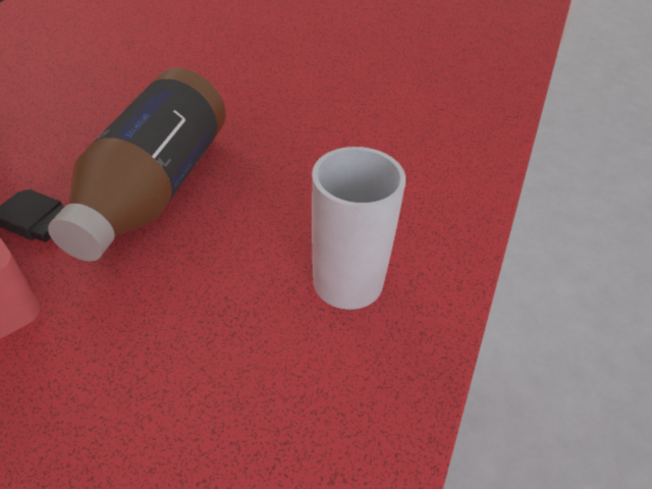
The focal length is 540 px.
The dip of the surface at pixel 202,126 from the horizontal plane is 73 degrees.
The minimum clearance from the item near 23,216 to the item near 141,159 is 11 millimeters.
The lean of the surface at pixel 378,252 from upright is 2 degrees.
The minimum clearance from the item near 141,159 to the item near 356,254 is 93 millimeters.
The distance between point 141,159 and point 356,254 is 134 millimeters.
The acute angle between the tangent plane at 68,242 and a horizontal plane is 90 degrees.
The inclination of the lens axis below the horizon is 46 degrees.
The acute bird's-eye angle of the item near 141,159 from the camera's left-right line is 75 degrees.
